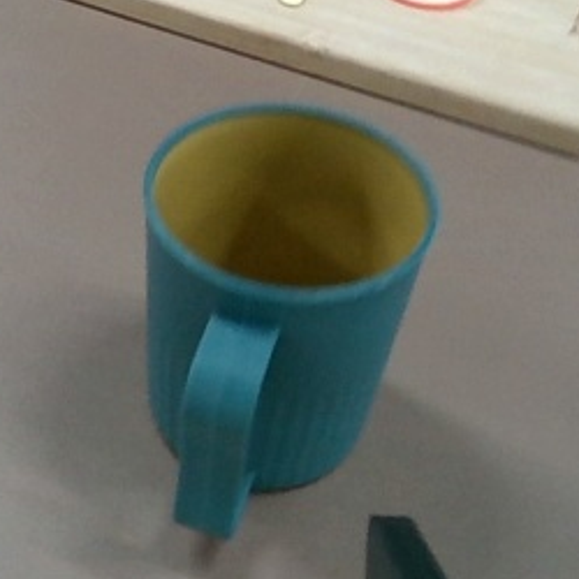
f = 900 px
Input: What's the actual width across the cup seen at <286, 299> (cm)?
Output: Approximately 7.4 centimeters
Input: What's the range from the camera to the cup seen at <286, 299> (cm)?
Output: Approximately 22.5 centimeters
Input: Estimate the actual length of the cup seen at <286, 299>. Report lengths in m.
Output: Approximately 0.120 meters
